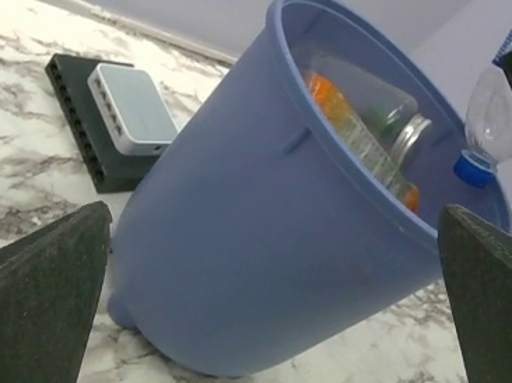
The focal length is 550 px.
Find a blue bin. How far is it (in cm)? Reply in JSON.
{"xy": [258, 239], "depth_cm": 34.7}
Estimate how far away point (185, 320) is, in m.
0.41
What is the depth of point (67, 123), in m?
0.55
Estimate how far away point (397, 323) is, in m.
0.73
